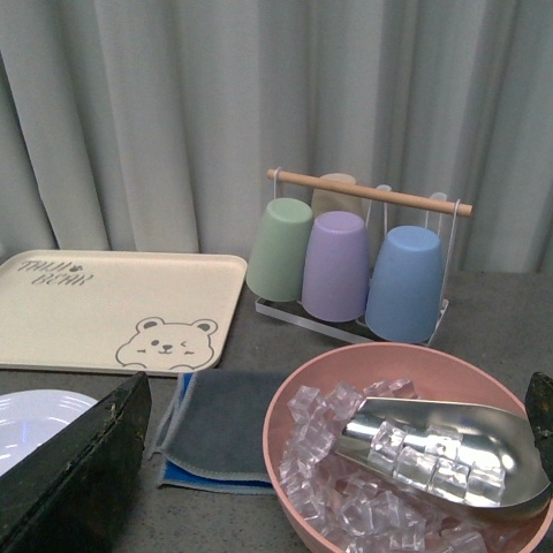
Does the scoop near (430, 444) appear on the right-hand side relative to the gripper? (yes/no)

Yes.

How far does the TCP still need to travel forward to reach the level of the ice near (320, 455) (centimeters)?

15.4 centimeters.

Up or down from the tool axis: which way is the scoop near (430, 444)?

Down.

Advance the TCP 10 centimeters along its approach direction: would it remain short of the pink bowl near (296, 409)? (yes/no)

Yes.

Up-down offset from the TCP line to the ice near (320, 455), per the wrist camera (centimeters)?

21.3 centimeters down.

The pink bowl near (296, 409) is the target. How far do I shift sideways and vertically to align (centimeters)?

0.5 centimeters left, 20.0 centimeters down.

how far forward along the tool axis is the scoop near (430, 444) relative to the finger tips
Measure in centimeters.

14.9 centimeters.

